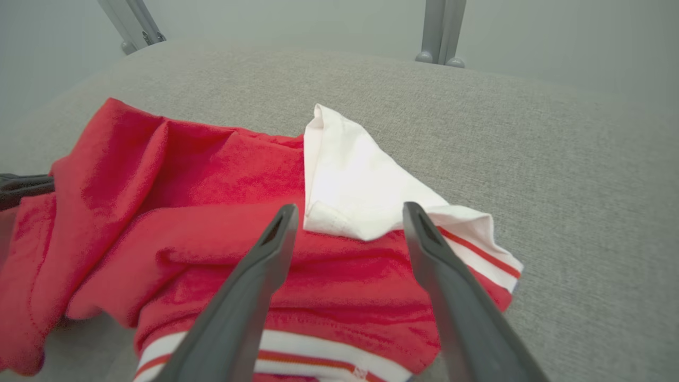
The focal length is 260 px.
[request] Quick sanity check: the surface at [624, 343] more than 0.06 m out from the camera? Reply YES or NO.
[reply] YES
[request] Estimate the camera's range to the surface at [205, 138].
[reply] 0.208 m.
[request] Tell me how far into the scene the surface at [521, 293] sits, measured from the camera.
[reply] I'd say 0.133 m.
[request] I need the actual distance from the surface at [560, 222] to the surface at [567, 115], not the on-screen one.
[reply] Around 0.122 m.
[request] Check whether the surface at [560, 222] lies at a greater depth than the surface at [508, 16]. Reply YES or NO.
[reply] NO
